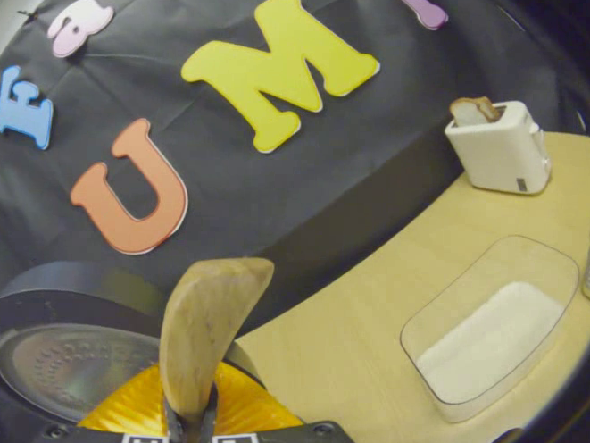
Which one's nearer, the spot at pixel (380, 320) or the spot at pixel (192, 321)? the spot at pixel (192, 321)
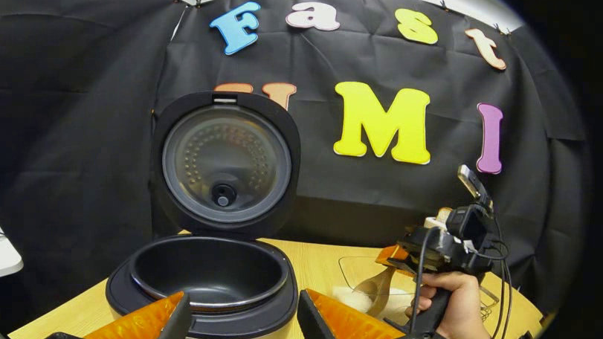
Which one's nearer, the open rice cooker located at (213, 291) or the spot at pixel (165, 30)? the open rice cooker located at (213, 291)
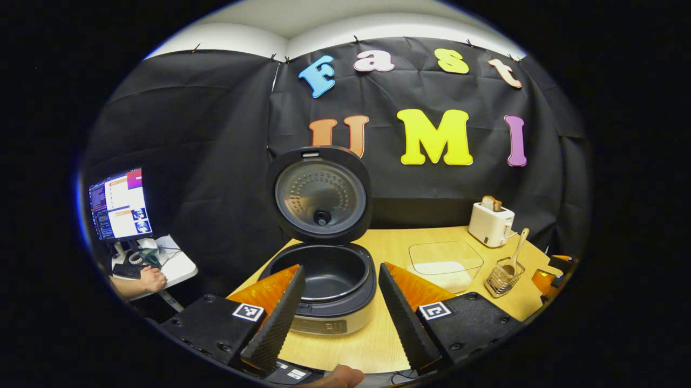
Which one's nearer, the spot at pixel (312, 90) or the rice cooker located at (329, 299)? the rice cooker located at (329, 299)
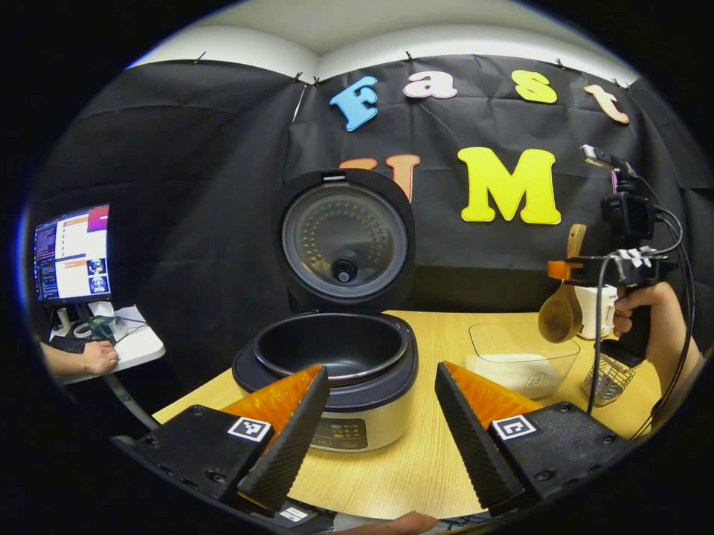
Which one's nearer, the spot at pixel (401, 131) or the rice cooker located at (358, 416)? the rice cooker located at (358, 416)
